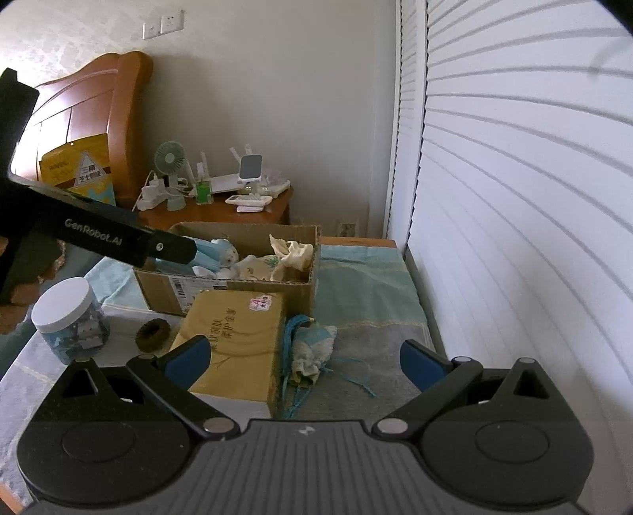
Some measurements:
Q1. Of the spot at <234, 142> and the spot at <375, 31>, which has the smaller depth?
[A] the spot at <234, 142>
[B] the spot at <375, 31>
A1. [B] the spot at <375, 31>

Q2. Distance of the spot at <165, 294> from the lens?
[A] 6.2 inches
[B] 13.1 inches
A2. [B] 13.1 inches

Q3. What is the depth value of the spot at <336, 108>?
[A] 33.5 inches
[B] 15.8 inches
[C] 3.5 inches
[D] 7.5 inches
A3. [A] 33.5 inches

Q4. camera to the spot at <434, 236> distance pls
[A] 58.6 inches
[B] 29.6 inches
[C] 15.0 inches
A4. [C] 15.0 inches

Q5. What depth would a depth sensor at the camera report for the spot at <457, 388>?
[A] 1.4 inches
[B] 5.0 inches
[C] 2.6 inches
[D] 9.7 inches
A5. [C] 2.6 inches

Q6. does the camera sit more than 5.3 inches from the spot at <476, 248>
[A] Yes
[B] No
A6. [A] Yes

